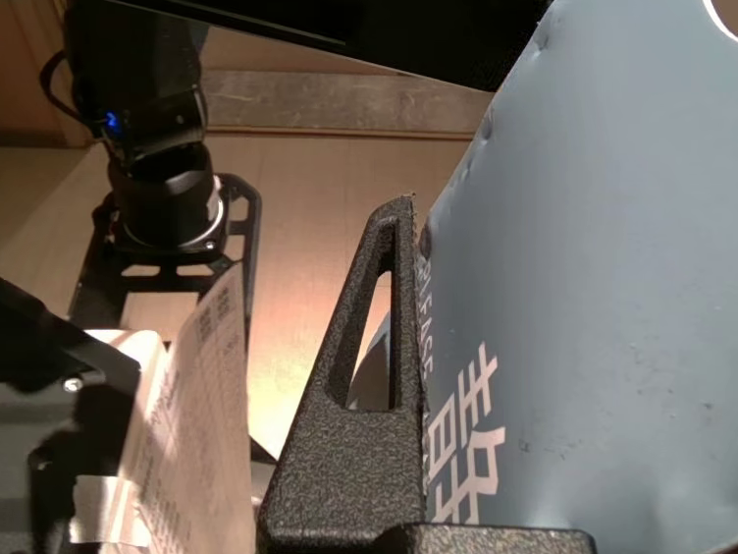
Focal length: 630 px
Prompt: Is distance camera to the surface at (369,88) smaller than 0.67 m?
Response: No

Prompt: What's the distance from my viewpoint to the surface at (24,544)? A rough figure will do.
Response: 19 cm

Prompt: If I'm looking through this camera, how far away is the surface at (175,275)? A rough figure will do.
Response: 58 cm

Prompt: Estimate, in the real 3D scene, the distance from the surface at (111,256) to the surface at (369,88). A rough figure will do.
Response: 111 cm

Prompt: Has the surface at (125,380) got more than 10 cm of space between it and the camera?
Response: Yes

